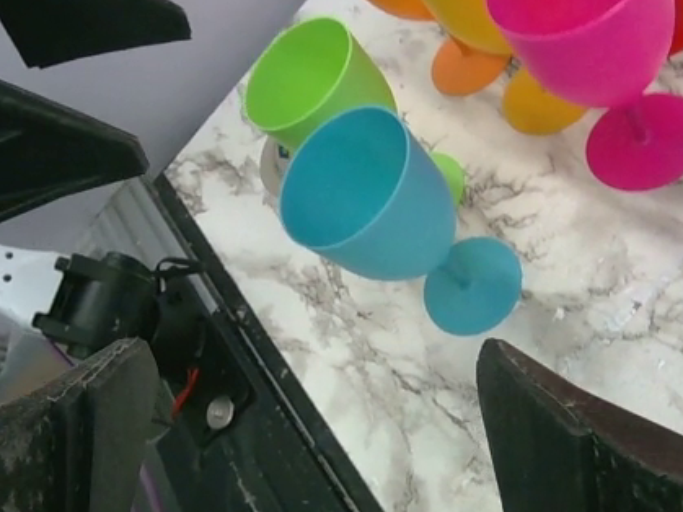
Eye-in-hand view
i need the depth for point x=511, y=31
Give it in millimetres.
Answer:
309 mm.
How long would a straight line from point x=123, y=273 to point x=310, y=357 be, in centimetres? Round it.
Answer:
16 cm.
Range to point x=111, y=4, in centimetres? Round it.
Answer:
26 cm.
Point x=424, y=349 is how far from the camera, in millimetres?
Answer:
461 mm.
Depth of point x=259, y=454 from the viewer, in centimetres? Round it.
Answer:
51 cm.
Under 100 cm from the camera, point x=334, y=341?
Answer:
Yes.
